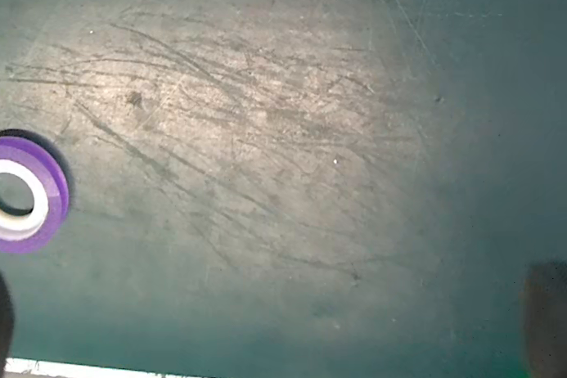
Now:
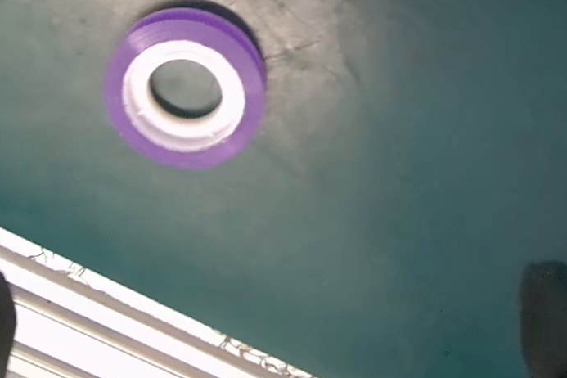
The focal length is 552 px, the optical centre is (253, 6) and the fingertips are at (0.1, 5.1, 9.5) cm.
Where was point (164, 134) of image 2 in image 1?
[16, 232]
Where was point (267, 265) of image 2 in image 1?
[142, 299]
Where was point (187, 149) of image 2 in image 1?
[33, 234]
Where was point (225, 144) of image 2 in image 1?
[51, 219]
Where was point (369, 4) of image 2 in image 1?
[84, 79]
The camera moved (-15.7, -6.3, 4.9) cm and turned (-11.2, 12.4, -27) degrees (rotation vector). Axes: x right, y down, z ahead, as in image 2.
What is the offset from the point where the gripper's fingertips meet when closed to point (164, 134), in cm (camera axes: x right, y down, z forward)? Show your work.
In image 1: (16, 232)
Lens distortion: small
With the camera's turn undone = (16, 232) rotated by (11.2, -12.4, 27) degrees = (-189, -31)
Disparity in x = -189 − 164 = -353 px
Pixels from centre = -189 − 253 = -442 px
Depth = (focal length × move right − pixels from centre × move ahead) / disparity = (552 × (-15.7) − (-442) × 4.9) / (-353) = (-8666.4 − (-2165.8)) / (-353) = -6500.6 / (-353) = 18.4 cm
Right of the camera ≈ -3.0 cm
Down from the camera ≈ 4.0 cm
From the fingertips = (right, down, depth) − fingertips = (-3.0, 4.0, 18.4) − (0.1, 5.1, 9.5) = (-3.1, -1.1, 8.9) cm
Between the fingers? no
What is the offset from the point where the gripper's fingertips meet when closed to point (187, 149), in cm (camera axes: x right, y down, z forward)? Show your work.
In image 1: (33, 234)
Lens distortion: small
With the camera's turn undone = (33, 234) rotated by (11.2, -12.4, 27) degrees = (-170, -21)
Disparity in x = -170 − 187 = -357 px
Pixels from centre = -170 − 253 = -423 px
Depth = (focal length × move right − pixels from centre × move ahead) / disparity = (552 × (-15.7) − (-423) × 4.9) / (-357) = (-8666.4 − (-2072.7)) / (-357) = -6593.7 / (-357) = 18.5 cm
Right of the camera ≈ -2.2 cm
Down from the camera ≈ 4.5 cm
From the fingertips = (right, down, depth) − fingertips = (-2.2, 4.5, 18.5) − (0.1, 5.1, 9.5) = (-2.3, -0.6, 9.0) cm
Between the fingers? no
